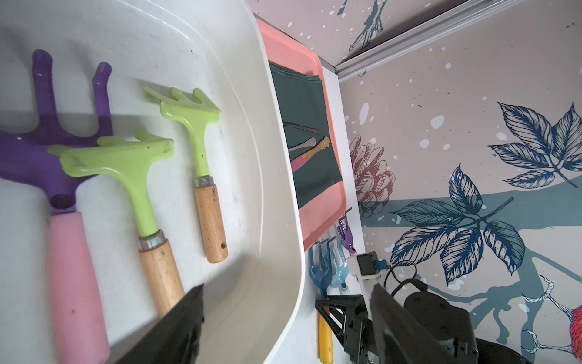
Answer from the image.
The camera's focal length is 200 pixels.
Seen in the photo, is the pink handle seen at (81,343) positioned left or right of the pink tray seen at (288,53)?
Left
If the gripper picked up the pink tray seen at (288,53), would it bring it closer to the camera or farther from the camera to place it at the pink handle seen at (81,343)?
Closer
When the pink tray seen at (288,53) is moved to the pink handle seen at (81,343), is the motion up or down in the image?
Down
